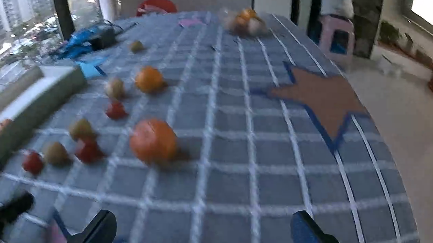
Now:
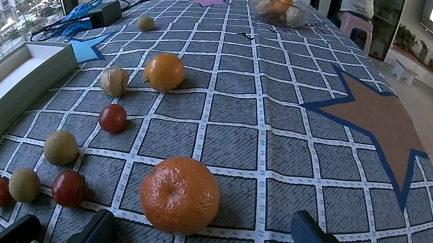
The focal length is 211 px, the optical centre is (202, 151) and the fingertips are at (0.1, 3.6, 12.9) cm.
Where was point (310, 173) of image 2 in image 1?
[246, 131]
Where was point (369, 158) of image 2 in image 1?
[301, 120]
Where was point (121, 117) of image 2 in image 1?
[121, 110]
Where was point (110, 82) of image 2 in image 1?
[113, 90]
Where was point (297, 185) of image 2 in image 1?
[235, 139]
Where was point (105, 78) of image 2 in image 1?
[109, 88]
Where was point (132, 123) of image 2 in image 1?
[128, 114]
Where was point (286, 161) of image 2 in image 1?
[228, 127]
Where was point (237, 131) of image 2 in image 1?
[195, 113]
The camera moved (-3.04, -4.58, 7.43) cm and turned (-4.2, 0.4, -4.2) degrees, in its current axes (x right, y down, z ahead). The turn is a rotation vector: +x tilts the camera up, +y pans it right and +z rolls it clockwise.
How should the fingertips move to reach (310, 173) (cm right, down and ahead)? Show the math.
Same point in image 1: (246, 131)
Lens distortion: too large to triangulate
Depth ≈ 13.0 cm
Right of the camera ≈ 7.3 cm
Down from the camera ≈ 1.5 cm
Offset = (right, down, depth) - fingertips = (7.3, 1.5, 13.0) - (0.1, 3.6, 12.9) = (7.2, -2.1, 0.1) cm
Between the fingers? no
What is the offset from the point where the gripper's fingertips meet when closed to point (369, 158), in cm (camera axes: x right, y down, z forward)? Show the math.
Same point in image 1: (301, 120)
Lens distortion: too large to triangulate
Depth ≈ 13.6 cm
Right of the camera ≈ 14.0 cm
Down from the camera ≈ 0.6 cm
Offset = (right, down, depth) - fingertips = (14.0, 0.6, 13.6) - (0.1, 3.6, 12.9) = (13.9, -3.0, 0.7) cm
Between the fingers? no
